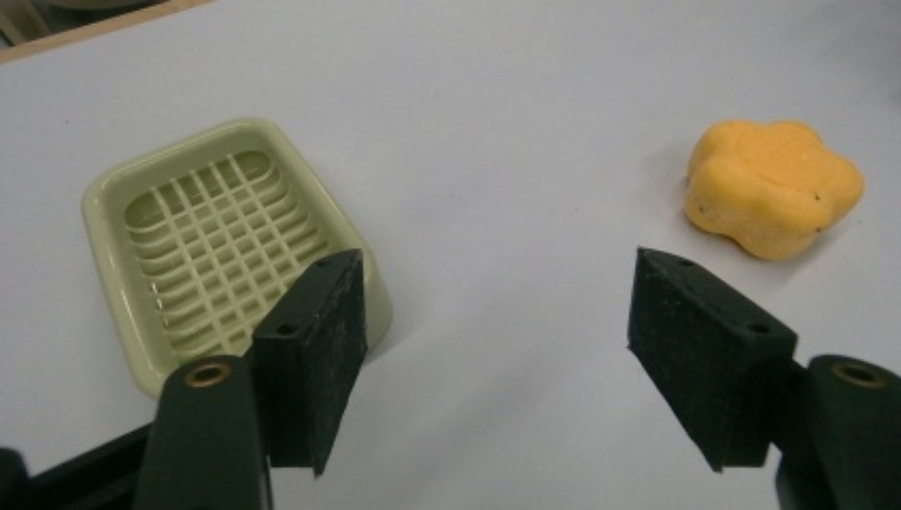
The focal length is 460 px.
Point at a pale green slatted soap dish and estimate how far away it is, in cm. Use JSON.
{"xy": [213, 217], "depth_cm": 19.8}
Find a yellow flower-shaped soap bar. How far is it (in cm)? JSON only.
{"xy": [774, 185], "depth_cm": 17.9}
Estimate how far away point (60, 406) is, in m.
0.169
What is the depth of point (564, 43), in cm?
29.9
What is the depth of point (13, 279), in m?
0.202
